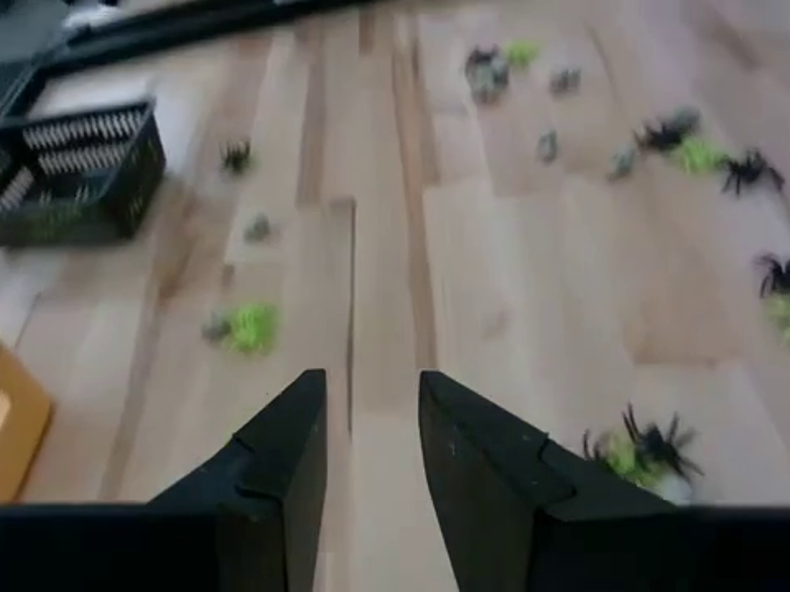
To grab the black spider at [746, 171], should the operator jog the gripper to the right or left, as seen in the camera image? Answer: right
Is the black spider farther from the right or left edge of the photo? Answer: left
